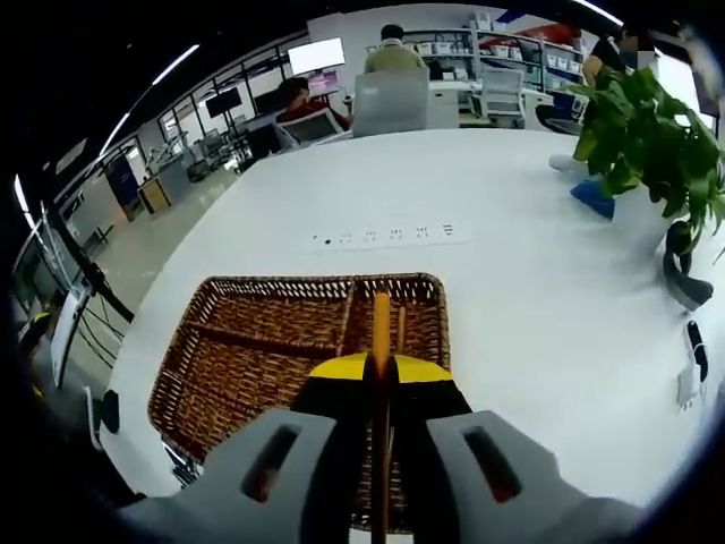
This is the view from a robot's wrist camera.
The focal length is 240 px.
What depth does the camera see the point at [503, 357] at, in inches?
Roughly 8.4 inches from the viewpoint.
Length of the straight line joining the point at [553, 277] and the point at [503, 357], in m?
Close to 0.147 meters.
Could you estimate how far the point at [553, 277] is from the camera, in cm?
Roughly 26.9 centimeters.
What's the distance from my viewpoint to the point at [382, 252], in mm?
Its depth is about 368 millimeters.
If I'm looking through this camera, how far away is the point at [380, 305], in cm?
About 12.8 centimeters from the camera.
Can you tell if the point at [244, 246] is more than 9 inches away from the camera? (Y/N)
Y
